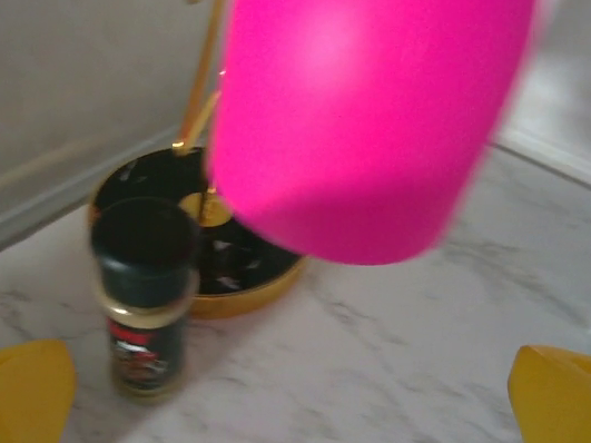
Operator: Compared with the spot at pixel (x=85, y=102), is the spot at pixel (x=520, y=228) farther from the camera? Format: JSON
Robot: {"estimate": true}
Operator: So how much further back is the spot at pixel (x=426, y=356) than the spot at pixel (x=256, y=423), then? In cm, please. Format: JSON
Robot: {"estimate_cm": 5.3}
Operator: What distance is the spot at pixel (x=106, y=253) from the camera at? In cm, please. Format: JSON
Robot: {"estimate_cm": 15.5}
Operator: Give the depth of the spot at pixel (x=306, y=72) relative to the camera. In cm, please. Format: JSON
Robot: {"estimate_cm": 9.8}
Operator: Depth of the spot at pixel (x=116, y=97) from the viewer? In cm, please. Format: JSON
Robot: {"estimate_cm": 36.5}
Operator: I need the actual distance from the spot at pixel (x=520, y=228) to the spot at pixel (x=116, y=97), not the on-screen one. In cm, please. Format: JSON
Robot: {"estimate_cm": 37.6}
